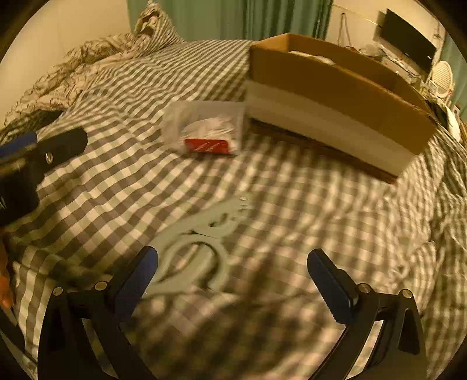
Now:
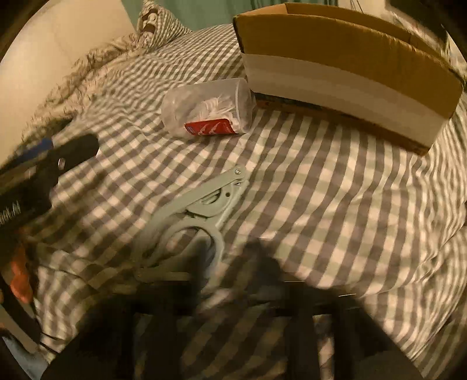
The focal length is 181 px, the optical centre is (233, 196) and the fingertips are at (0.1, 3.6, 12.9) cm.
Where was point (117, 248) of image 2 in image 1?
[113, 258]
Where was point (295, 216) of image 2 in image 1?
[285, 232]
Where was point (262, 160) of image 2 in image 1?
[254, 182]
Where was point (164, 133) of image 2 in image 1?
[159, 144]
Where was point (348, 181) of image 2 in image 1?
[329, 204]
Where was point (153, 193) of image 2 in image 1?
[149, 205]
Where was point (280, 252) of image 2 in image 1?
[274, 262]
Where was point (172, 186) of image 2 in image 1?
[168, 199]
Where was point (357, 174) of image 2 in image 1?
[337, 198]
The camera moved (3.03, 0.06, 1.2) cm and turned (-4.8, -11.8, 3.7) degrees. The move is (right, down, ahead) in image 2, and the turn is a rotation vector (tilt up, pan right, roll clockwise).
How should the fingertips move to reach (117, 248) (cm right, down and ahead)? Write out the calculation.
Match in image 1: (113, 258)
Lens distortion: noticeable, but triangulation still works here
Corrected for the turn = (113, 258) rotated by (4.8, 11.8, -3.7) degrees = (166, 242)
Shift in x = 166 - 117 = 49 px
Pixels from centre = 166 - 233 = -67 px
Depth = (focal length * move right - pixels from centre * move ahead) / shift = (181 * 3.03 - (-67) * 1.2) / 49 = (548.43 - (-80.4)) / 49 = 628.83 / 49 = 12.8 cm
Right of the camera ~ -10.0 cm
Down from the camera ~ 4.5 cm
Offset = (right, down, depth) - fingertips = (-10.0, 4.5, 12.8) - (0.1, 3.6, 12.9) = (-10.1, 0.9, -0.1) cm
Would the fingertips close on that exact spot? no
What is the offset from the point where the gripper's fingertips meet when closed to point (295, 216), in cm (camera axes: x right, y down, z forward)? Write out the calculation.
Match in image 1: (285, 232)
Lens distortion: small
Corrected for the turn = (285, 232) rotated by (4.8, 11.8, -3.7) degrees = (330, 214)
Shift in x = 330 - 295 = 35 px
Pixels from centre = 330 - 233 = 97 px
Depth = (focal length * move right - pixels from centre * move ahead) / shift = (181 * 3.03 - 97 * 1.2) / 35 = (548.43 - 116.4) / 35 = 432.03 / 35 = 12.3 cm
Right of the camera ~ 4.4 cm
Down from the camera ~ 1.4 cm
Offset = (right, down, depth) - fingertips = (4.4, 1.4, 12.3) - (0.1, 3.6, 12.9) = (4.3, -2.2, -0.6) cm
Would the fingertips close on that exact spot? no
